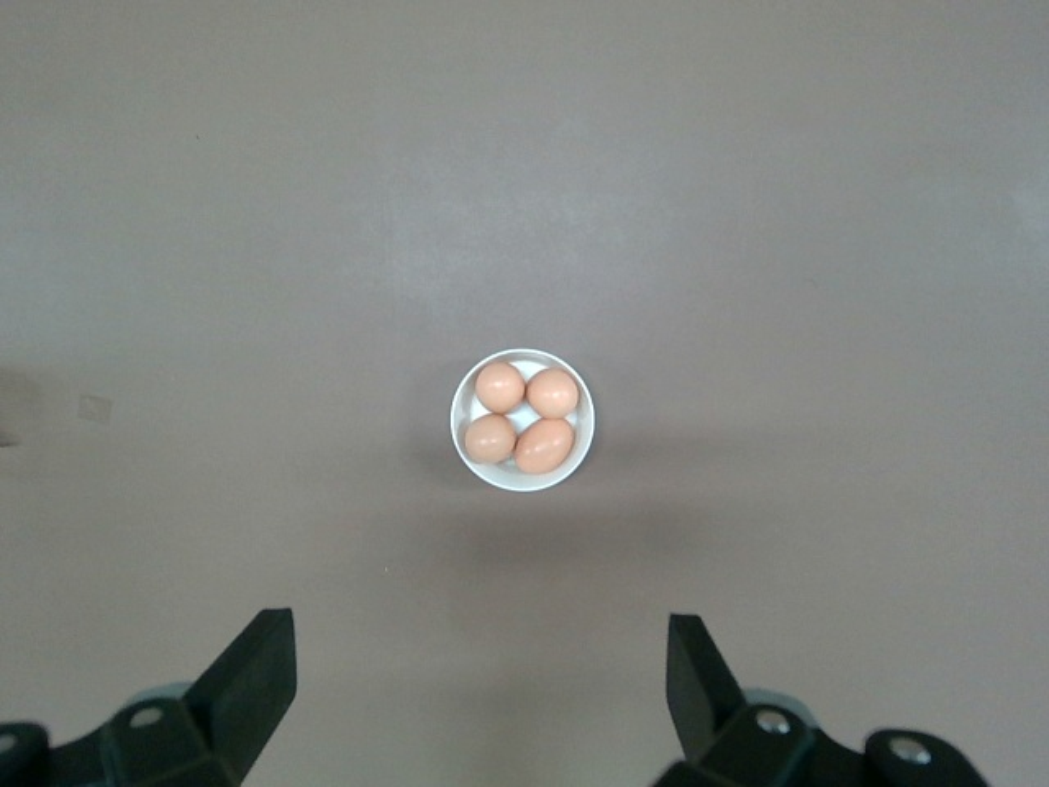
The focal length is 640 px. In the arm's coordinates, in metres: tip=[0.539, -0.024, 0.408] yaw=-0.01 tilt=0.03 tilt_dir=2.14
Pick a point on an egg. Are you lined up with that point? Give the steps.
Egg: pixel (548, 441)
Going straight down, the gripper lands at: (519, 426)
Gap right in the image ≈ 0.023 m
Gap up in the image ≈ -0.010 m
Image right, in the arm's axes = (cos(yaw), sin(yaw)) = (cos(-0.01), sin(-0.01)) = (1.000, -0.010)
Image up, in the arm's axes = (-sin(yaw), cos(yaw)) = (0.010, 1.000)
Move = gap right * image right + gap up * image up = 0.023 * (1.000, -0.010) + (-0.010) * (0.010, 1.000) = (0.023, -0.010) m
New position = tip + move = (0.539, -0.024) + (0.023, -0.010) = (0.562, -0.034) m
Length of the move = sqrt(0.023^2 + (-0.010)^2) = 0.025 m
Lined up (within 0.02 m)? 0.025 >= 0.02, so no
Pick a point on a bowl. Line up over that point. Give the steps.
Bowl: pixel (530, 361)
Going straight down, the gripper lands at: (519, 426)
Gap right in the image ≈ 0.009 m
Gap up in the image ≈ 0.055 m
Image right, in the arm's axes = (cos(yaw), sin(yaw)) = (cos(-0.01), sin(-0.01)) = (1.000, -0.010)
Image up, in the arm's axes = (-sin(yaw), cos(yaw)) = (0.010, 1.000)
Move = gap right * image right + gap up * image up = 0.009 * (1.000, -0.010) + 0.055 * (0.010, 1.000) = (0.010, 0.055) m
New position = tip + move = (0.539, -0.024) + (0.010, 0.055) = (0.549, 0.031) m
Length of the move = sqrt(0.010^2 + 0.055^2) = 0.056 m
Lined up before the move (within 0.02 m)? 0.056 >= 0.02, so no
